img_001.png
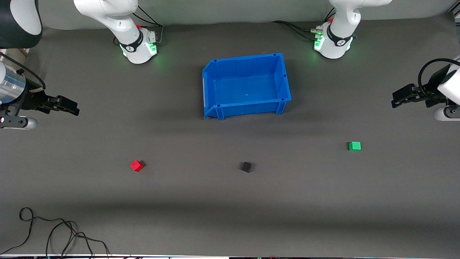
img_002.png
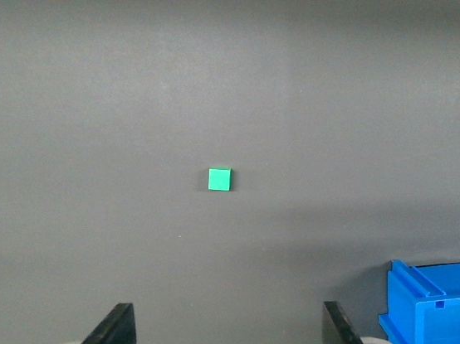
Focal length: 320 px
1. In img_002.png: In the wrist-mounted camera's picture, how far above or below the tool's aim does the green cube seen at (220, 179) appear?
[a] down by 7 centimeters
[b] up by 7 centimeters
[b]
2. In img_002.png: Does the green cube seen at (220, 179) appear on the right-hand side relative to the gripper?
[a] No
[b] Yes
[a]
